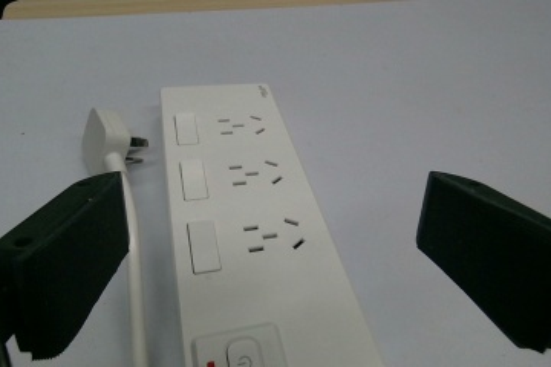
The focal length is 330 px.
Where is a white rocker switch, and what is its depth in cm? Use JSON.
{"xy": [202, 237], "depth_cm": 17.3}
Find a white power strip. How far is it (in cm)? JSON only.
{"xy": [271, 315], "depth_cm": 15.2}
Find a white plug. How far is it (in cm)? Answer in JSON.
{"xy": [107, 141], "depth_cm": 19.9}
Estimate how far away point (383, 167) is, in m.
0.253
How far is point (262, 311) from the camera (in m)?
0.153
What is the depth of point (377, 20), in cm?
41.0
